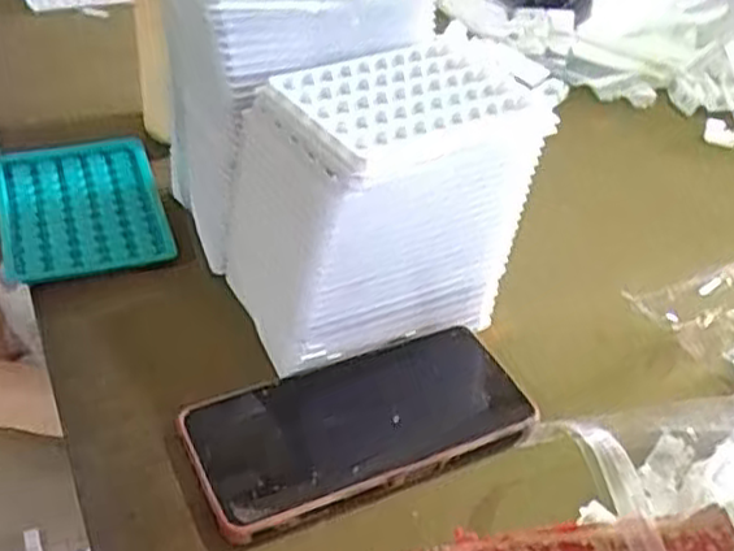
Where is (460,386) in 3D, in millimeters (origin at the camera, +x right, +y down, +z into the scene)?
(48, 58, 456)

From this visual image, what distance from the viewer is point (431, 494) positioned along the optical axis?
16.16 inches

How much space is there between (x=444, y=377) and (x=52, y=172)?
298 millimetres

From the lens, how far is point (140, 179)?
0.60 m

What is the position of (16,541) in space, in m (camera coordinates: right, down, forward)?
(-0.455, 0.345, 1.143)

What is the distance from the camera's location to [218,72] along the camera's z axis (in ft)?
1.46

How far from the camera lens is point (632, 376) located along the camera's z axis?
488 mm

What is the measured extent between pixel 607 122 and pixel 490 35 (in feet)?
0.52

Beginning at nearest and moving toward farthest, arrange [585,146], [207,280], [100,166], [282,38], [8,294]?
[282,38]
[207,280]
[100,166]
[585,146]
[8,294]

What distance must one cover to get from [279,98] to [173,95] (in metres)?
0.14

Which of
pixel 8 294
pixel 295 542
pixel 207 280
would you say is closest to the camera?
pixel 295 542

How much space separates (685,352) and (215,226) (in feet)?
0.91

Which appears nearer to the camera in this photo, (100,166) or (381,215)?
(381,215)

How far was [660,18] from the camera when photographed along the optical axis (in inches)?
32.49

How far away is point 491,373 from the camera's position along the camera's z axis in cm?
46.1

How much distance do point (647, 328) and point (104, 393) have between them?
0.985ft

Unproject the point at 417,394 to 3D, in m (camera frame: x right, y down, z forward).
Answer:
(0.026, 0.061, 0.451)

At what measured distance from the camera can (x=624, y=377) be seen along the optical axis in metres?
0.49

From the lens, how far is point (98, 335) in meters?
0.46

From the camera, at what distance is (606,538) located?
1.141 ft

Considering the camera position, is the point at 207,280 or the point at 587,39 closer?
the point at 207,280

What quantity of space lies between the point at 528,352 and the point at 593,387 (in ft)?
0.13
